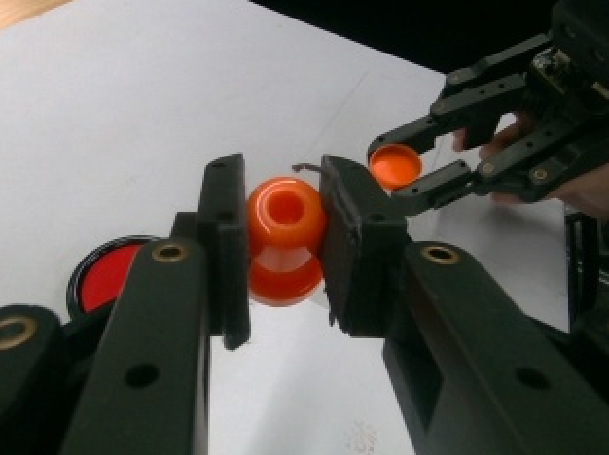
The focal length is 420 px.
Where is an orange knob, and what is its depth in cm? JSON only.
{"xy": [285, 214], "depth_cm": 10.6}
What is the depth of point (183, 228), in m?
0.090
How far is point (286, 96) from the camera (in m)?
0.376
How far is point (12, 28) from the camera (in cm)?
37.4
